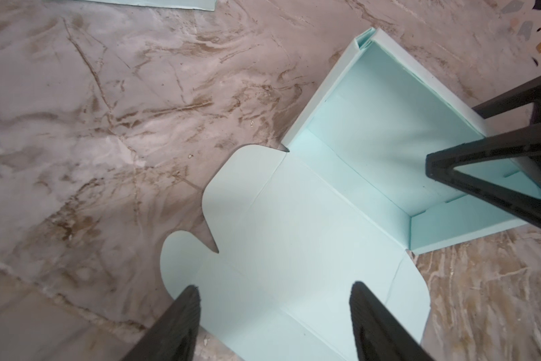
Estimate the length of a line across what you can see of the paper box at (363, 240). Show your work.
Actual size ≈ 21.4 cm
Opposite edges: (255, 145), (429, 299)
Apparent size = √((429 - 255)² + (299 - 145)²) = 232 px
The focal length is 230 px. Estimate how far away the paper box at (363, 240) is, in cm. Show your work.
Distance = focal length × actual size / apparent size = 230 × 21.4 / 232 = 21.2 cm
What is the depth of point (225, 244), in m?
0.177
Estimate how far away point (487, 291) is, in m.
0.240
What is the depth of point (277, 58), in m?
0.256
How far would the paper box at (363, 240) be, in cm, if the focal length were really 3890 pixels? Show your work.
Distance = focal length × actual size / apparent size = 3890 × 21.4 / 232 = 358.8 cm
